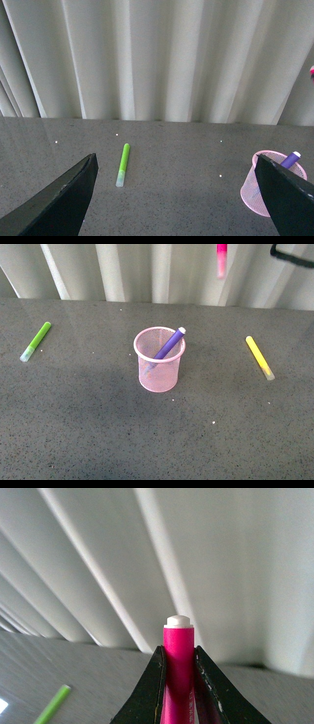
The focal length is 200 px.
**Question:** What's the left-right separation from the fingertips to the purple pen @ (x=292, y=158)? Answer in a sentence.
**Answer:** In the left-right direction, the purple pen @ (x=292, y=158) is displaced from the claw by 8.6 inches to the right.

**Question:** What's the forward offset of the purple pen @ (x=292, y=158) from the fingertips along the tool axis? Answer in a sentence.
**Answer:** To be level with the purple pen @ (x=292, y=158), the gripper must still advance 6.8 inches.

